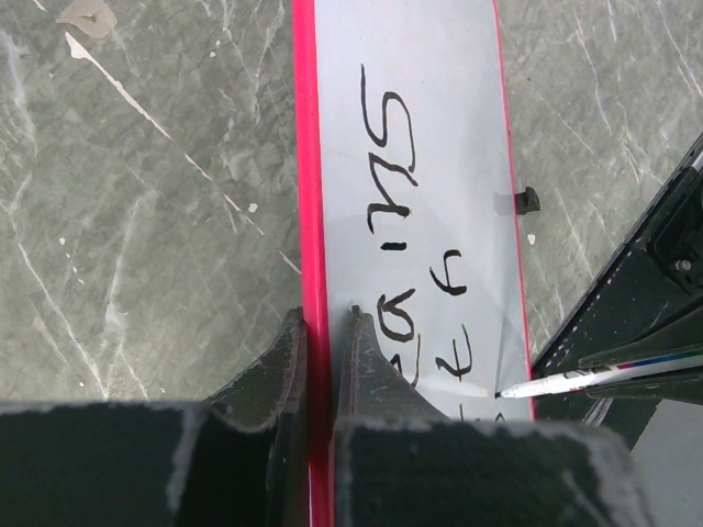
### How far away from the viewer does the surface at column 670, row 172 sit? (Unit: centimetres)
48.3 cm

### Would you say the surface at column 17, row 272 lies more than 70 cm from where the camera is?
no

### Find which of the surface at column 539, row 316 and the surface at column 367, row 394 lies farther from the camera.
the surface at column 539, row 316

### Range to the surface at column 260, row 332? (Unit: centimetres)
34.4 cm

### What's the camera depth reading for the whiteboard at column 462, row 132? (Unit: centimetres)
27.6 cm

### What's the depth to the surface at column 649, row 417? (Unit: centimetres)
43.2 cm

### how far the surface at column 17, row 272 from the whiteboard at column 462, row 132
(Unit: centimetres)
29.3 cm

